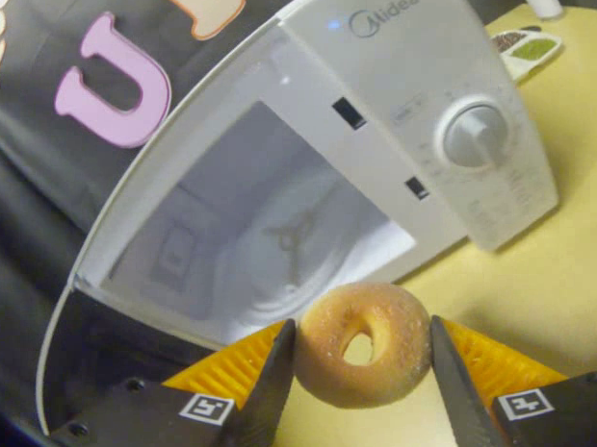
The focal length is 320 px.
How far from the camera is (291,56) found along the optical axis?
0.445 feet

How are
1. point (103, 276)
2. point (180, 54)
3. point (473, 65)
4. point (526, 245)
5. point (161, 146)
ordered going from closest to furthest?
1. point (473, 65)
2. point (161, 146)
3. point (526, 245)
4. point (103, 276)
5. point (180, 54)

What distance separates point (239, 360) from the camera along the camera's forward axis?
109 millimetres

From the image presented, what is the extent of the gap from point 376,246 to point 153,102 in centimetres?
52.7

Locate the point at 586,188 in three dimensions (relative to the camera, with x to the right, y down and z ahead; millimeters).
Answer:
(235, -27, 170)

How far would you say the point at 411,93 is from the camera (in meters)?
0.13

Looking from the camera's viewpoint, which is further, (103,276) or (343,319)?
(103,276)

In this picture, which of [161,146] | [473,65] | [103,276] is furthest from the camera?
[103,276]

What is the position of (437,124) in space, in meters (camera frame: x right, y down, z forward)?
(0.070, -0.058, 0.140)

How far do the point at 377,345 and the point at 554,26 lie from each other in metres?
0.57

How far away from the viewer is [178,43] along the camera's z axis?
0.45 m

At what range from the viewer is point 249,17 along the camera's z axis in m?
0.43

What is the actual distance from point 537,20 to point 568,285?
1.739 feet

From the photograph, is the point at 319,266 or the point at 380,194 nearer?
the point at 380,194

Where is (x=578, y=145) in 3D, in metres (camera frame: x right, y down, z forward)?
(0.257, -0.078, 0.190)

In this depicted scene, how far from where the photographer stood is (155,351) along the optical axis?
82.8cm

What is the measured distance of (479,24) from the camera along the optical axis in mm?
100

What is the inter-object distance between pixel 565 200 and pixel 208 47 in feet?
1.94

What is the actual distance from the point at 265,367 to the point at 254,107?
0.14 metres

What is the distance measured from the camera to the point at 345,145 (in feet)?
0.59

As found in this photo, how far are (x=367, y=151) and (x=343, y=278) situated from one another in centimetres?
14.0

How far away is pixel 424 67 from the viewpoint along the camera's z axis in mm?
119

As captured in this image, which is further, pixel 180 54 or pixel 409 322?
pixel 180 54
